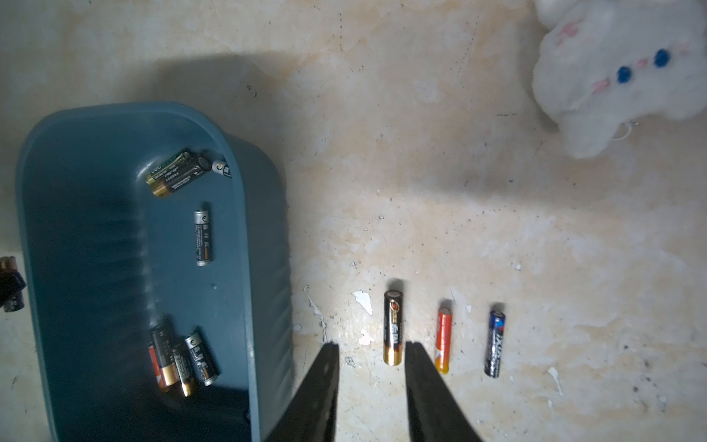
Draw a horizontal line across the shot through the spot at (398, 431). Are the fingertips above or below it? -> Above.
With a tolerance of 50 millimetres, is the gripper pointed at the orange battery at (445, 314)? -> No.
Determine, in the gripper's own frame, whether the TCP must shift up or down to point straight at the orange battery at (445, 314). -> Down.
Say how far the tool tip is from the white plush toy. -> 173 millimetres.
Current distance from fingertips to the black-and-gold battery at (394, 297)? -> roughly 85 millimetres
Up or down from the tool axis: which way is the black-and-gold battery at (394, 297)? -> Down.
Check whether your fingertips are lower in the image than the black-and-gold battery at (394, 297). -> Yes.
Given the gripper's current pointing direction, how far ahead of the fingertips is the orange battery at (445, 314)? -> Approx. 67 millimetres.
